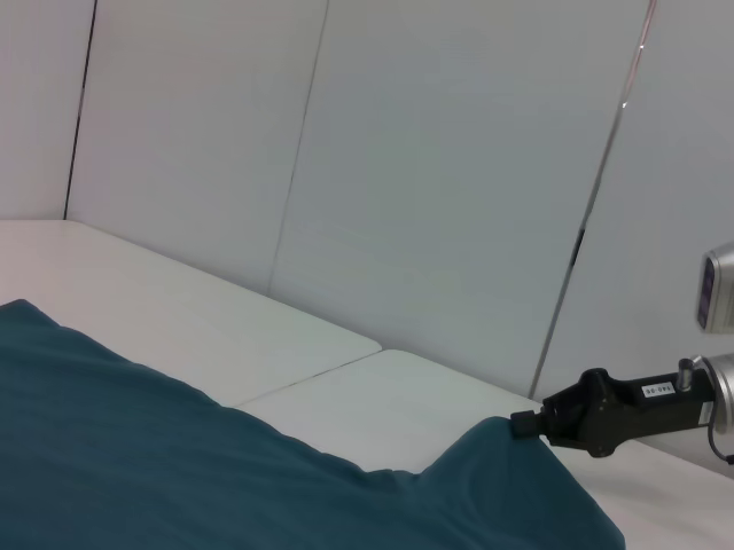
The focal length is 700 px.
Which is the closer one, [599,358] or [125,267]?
[599,358]

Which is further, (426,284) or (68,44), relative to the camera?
(68,44)

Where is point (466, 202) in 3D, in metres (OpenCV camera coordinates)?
(0.129, -0.094, 0.848)

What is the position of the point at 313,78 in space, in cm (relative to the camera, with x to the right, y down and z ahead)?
(-6.1, -26.5, 92.1)

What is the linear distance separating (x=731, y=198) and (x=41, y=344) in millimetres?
681

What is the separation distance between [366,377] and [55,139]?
0.65 metres

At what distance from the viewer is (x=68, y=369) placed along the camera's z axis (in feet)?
1.93

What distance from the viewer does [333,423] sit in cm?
62.3

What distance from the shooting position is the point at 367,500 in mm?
493

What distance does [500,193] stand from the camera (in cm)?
82.8

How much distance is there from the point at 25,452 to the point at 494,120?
601 mm

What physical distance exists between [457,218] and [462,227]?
0.01 m

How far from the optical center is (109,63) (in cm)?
105.9

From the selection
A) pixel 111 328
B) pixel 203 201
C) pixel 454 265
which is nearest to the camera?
pixel 111 328

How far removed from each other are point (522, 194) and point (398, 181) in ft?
0.52

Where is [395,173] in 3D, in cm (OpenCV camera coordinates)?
(4.5, -13.5, 88.5)

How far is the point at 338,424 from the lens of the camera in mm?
624

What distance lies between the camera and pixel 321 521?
45.6cm

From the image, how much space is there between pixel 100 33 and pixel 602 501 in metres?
0.94

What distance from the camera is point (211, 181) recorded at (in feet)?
3.31

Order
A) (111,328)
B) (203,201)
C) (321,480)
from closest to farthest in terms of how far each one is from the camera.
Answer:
(321,480) → (111,328) → (203,201)

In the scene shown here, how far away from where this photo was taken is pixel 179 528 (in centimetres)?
41.9

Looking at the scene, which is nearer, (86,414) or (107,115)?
(86,414)
